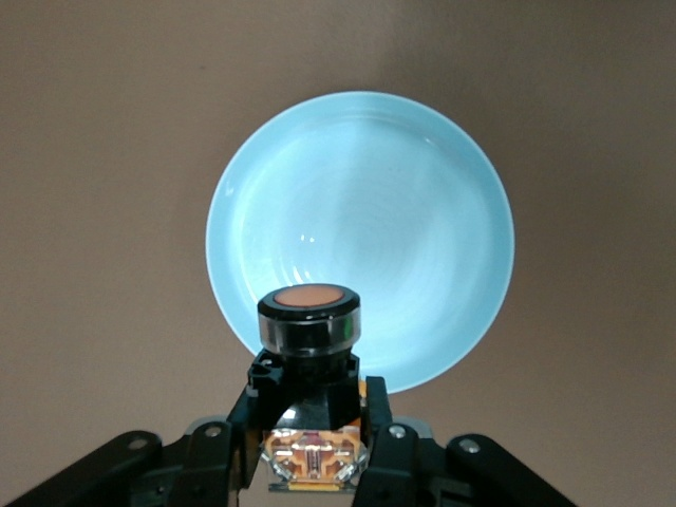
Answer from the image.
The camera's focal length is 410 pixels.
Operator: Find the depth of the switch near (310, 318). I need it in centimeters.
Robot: That's 13.1 cm.
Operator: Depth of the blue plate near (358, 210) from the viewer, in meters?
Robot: Roughly 0.254 m from the viewpoint.
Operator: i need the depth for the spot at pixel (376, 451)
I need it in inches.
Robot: The depth is 4.2 in.
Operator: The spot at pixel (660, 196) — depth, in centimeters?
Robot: Roughly 25.3 cm.
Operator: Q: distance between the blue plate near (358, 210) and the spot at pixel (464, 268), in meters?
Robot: Best guess: 0.076 m.
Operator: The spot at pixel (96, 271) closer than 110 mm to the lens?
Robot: no
